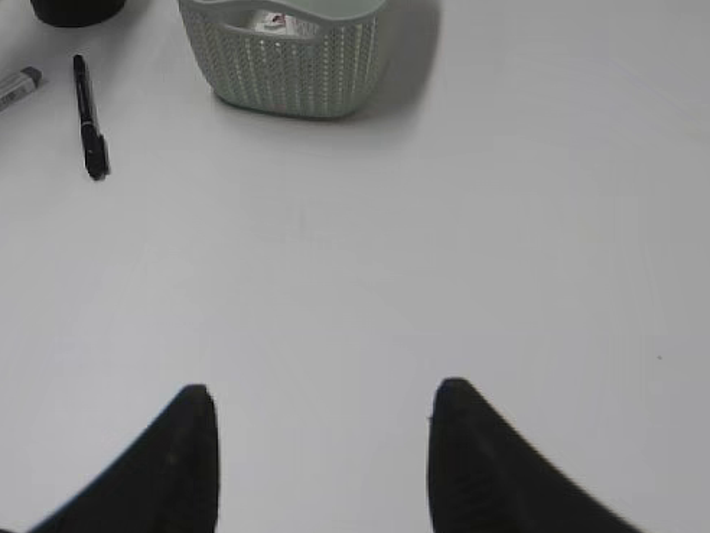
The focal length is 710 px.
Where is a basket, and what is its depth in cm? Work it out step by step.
Pixel: (295, 41)
Endpoints: (191, 41), (393, 41)
Span in the image = 393 - 191 = 202 px
Physical span ≈ 13.8 cm
Depth = focal length * physical span / span in the image = 710 * 13.8 / 202 = 48.5 cm
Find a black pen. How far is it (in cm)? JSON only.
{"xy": [93, 142], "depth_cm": 48.9}
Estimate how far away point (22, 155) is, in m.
0.491
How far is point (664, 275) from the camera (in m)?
0.427
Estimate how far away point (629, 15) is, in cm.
59.2
